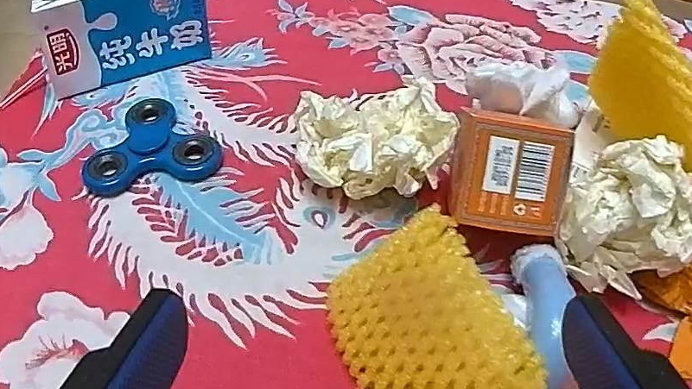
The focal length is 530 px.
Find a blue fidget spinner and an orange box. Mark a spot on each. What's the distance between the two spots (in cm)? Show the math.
Blue fidget spinner: at (151, 147), depth ≈ 25.0 cm
Orange box: at (511, 163), depth ≈ 20.2 cm
Gap across the image ≈ 16.5 cm
Depth gap = 25.0 − 20.2 = 4.8 cm
Total distance = √(gap across the image² + depth gap²) = √(16.5² + 4.8²) = 17.2 cm
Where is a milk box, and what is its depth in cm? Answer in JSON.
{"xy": [113, 23], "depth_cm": 28.1}
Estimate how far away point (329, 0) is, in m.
0.403
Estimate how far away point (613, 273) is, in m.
0.201
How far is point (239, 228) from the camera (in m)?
0.232
